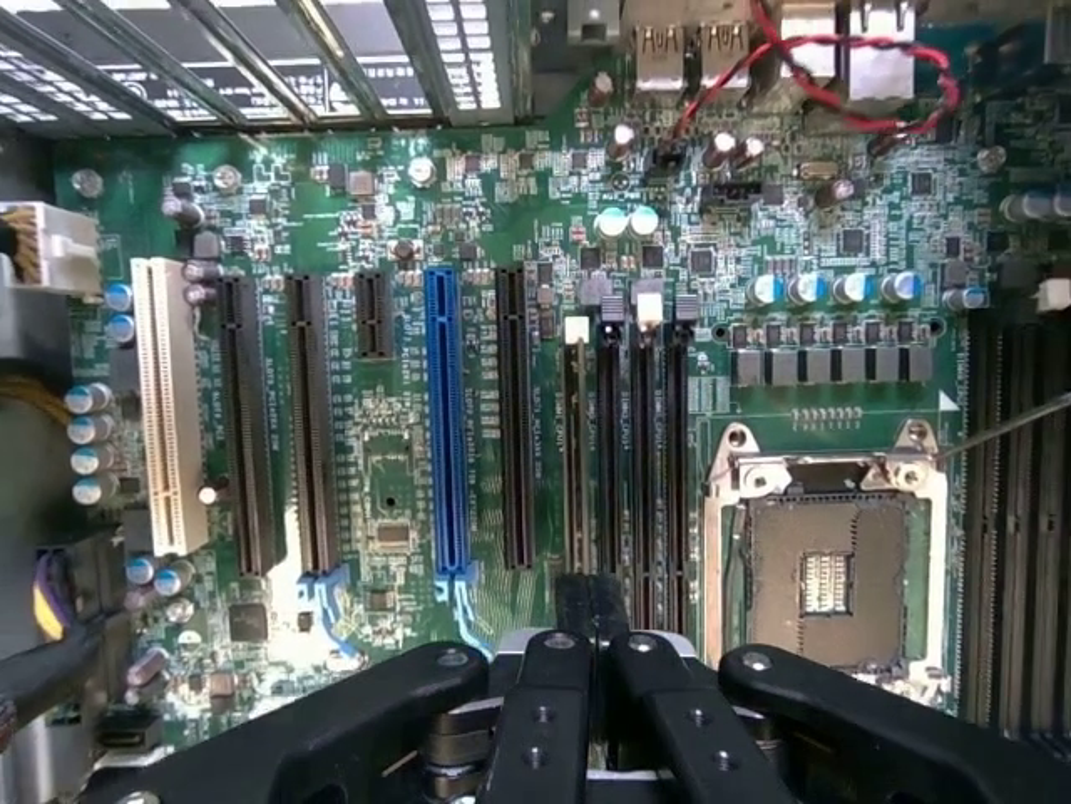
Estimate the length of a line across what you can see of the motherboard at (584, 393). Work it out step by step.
Actual size ~ 27.2 cm
Endpoints: (79, 417), (966, 376)
Size in pixels = sqrt((966 - 79)**2 + (417 - 376)**2) = 888 px
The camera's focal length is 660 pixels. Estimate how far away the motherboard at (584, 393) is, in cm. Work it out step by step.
Distance = focal length * actual size / size in pixels = 660 * 27.2 / 888 = 20.2 cm
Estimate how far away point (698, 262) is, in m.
0.199
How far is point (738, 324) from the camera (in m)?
0.202
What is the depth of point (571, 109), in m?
0.196
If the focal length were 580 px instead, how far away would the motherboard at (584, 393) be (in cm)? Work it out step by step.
Distance = focal length * actual size / size in pixels = 580 * 27.2 / 888 = 17.8 cm
